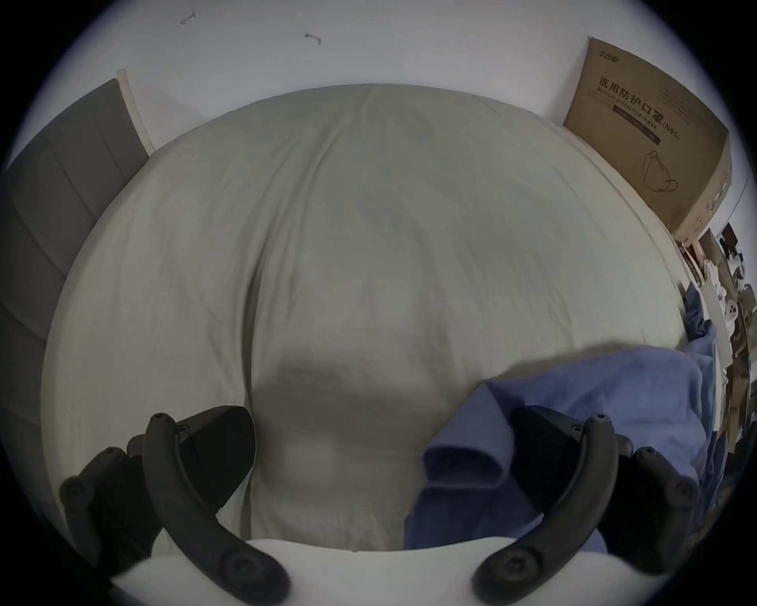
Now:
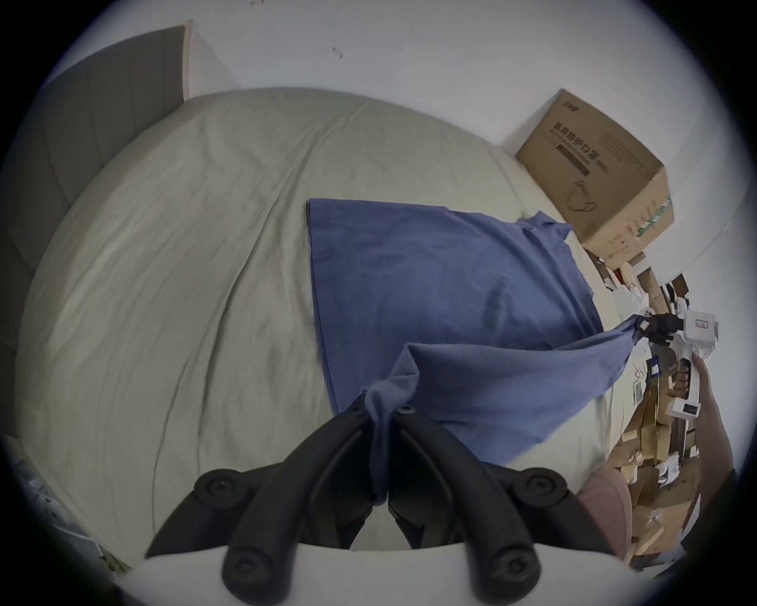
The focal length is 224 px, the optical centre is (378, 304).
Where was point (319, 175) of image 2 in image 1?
[325, 288]
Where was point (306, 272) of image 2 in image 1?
out of view
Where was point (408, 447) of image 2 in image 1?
on the gripper
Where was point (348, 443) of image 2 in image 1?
on the gripper
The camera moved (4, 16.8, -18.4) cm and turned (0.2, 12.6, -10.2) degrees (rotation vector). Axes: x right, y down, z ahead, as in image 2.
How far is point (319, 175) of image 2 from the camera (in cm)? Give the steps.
In image 1: (325, 288)
Lens distortion: too large to triangulate
Estimated depth ≈ 27.7 cm
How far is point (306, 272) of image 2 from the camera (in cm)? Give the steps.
In image 1: out of view, so can't triangulate
Estimated depth ≈ 20.4 cm
